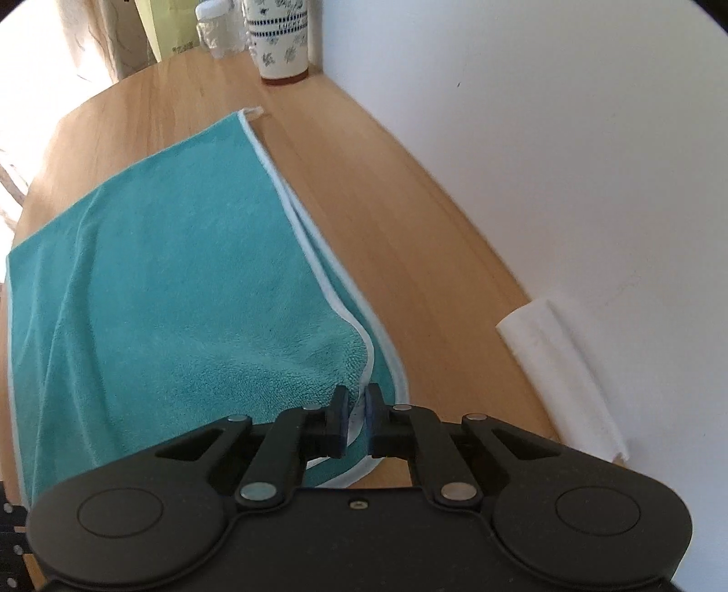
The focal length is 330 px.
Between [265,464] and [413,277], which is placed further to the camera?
[413,277]

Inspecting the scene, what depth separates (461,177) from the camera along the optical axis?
23.4 centimetres

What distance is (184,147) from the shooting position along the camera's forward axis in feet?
0.88

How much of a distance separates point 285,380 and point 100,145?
15.83 inches

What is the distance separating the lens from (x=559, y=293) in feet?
0.62

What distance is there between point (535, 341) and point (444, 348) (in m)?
0.06

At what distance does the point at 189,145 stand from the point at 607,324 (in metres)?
0.37

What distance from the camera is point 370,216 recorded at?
0.24 m

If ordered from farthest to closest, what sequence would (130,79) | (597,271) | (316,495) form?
(130,79) → (597,271) → (316,495)

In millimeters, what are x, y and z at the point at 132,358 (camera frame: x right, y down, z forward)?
(-139, 29, 178)

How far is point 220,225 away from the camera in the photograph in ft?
0.74

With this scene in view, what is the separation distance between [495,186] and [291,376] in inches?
7.12

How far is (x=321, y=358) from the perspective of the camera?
0.582ft

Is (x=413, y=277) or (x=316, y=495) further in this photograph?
(x=413, y=277)

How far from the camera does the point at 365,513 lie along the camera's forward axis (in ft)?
0.17

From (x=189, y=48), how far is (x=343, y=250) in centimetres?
62.6

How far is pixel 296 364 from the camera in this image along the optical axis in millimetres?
176

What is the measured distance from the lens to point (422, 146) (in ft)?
0.84

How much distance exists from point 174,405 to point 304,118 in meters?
0.28

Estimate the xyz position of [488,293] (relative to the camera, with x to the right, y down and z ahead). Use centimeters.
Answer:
(8.8, -1.2, 21.2)

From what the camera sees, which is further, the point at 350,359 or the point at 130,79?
the point at 130,79

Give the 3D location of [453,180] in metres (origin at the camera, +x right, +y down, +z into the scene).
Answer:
(0.078, -0.103, 0.243)

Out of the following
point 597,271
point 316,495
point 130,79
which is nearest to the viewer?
point 316,495
